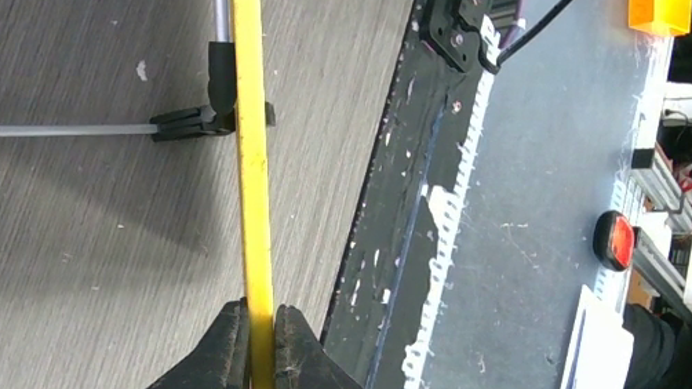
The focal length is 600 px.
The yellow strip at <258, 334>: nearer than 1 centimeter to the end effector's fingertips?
nope
